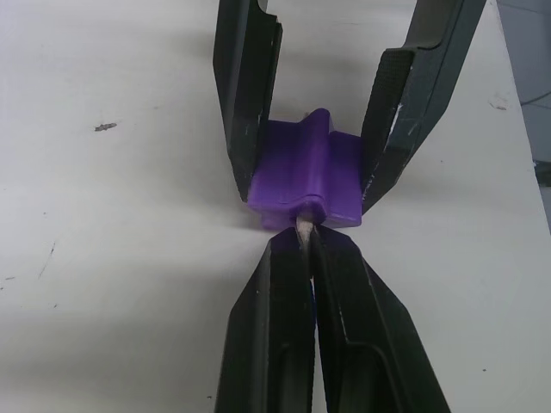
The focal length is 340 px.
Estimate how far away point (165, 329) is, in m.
0.092
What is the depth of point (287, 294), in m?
0.064
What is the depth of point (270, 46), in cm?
7.6
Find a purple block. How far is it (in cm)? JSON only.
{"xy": [306, 174], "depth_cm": 8.7}
